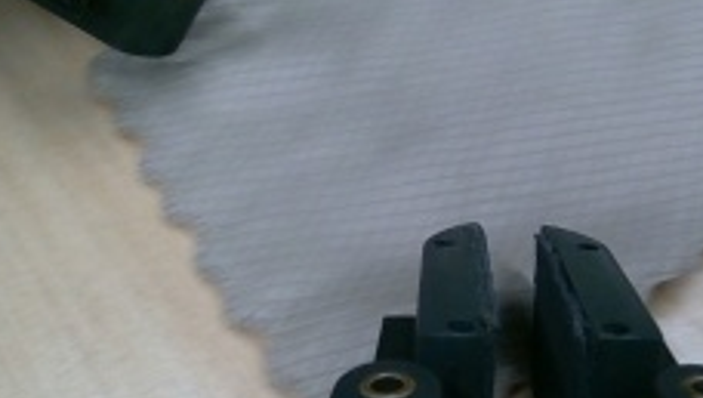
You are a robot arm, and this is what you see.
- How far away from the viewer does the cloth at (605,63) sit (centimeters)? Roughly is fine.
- I'd say 14 cm.
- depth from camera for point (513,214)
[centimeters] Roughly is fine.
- Roughly 12 cm from the viewpoint.
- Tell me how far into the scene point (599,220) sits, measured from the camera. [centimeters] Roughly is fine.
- Around 12 cm.
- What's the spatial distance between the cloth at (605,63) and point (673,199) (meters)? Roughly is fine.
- Around 0.04 m.
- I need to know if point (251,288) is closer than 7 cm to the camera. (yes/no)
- No
